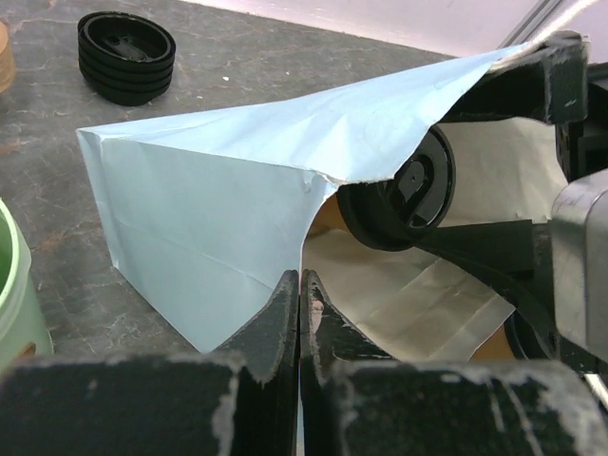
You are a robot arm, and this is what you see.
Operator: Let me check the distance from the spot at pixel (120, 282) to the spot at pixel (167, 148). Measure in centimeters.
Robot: roughly 18.1 cm
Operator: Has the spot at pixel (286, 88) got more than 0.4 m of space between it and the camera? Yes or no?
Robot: yes
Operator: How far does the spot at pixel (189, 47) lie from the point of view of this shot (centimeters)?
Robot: Somewhere near 51.9 cm.
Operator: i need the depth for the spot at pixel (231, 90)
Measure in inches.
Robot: Roughly 20.0 in from the viewpoint.
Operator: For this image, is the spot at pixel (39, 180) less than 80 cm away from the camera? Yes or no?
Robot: yes
